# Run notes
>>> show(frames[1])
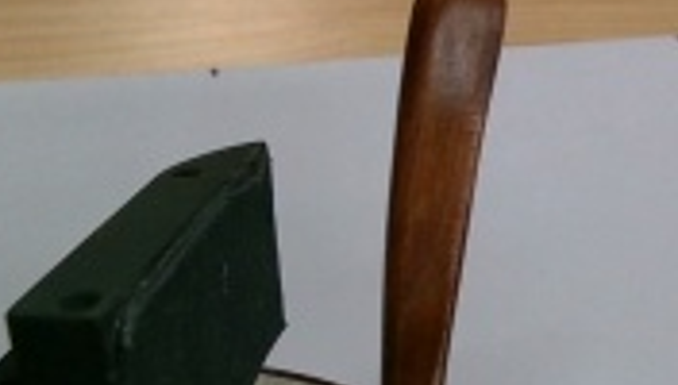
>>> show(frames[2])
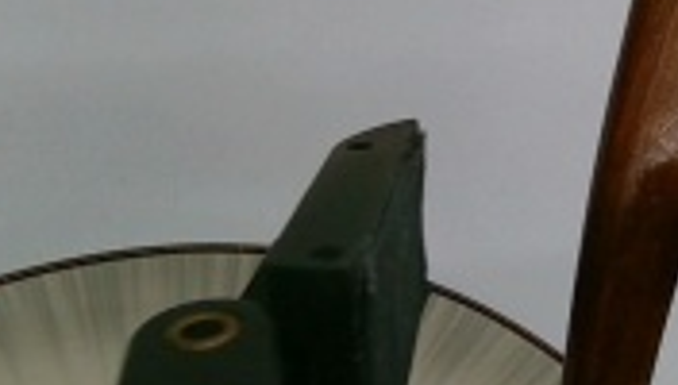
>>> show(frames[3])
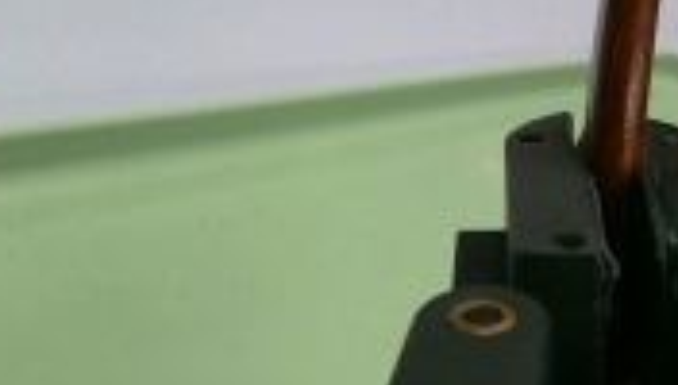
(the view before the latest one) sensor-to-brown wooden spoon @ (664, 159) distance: 8.1 centimetres
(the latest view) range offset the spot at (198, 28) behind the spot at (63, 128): 6.7 centimetres
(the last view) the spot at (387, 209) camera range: 25.5 centimetres
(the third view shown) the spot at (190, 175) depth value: 23.3 centimetres
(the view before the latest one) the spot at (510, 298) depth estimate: 18.2 centimetres
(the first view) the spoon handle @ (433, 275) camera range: 13.1 centimetres
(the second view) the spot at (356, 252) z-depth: 7.4 centimetres
